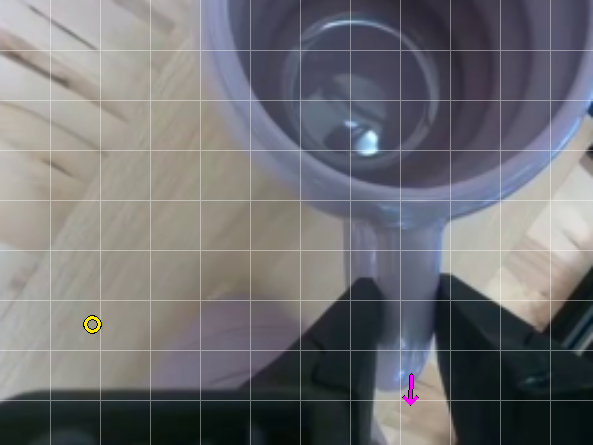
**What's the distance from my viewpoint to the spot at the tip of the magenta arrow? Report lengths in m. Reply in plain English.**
As far as I can tell, the spot at the tip of the magenta arrow is 0.317 metres from the camera.

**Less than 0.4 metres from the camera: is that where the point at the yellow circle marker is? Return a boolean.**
true

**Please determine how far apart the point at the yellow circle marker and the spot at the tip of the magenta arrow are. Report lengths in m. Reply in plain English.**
Going straight from the point at the yellow circle marker to the spot at the tip of the magenta arrow covers 0.218 metres.

